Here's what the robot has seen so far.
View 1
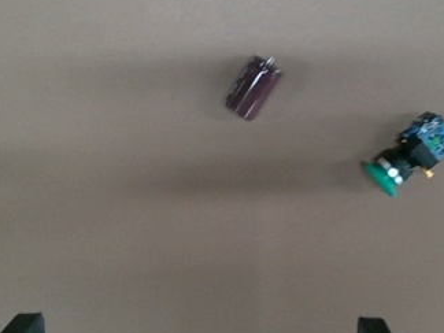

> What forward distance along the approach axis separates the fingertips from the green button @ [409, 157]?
Roughly 30.5 cm.
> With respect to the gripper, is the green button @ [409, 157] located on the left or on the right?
Right.
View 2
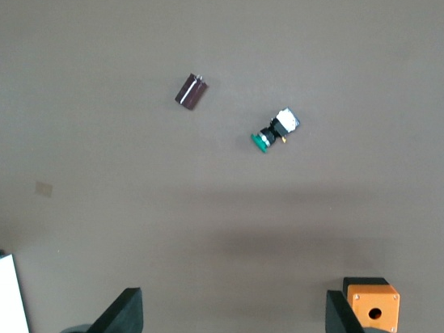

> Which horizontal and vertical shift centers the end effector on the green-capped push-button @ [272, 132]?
Right: 3.8 cm, then up: 10.1 cm.
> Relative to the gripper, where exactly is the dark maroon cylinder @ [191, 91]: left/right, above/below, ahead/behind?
Left: 9.3 cm, then up: 16.7 cm, then forward: 36.3 cm.
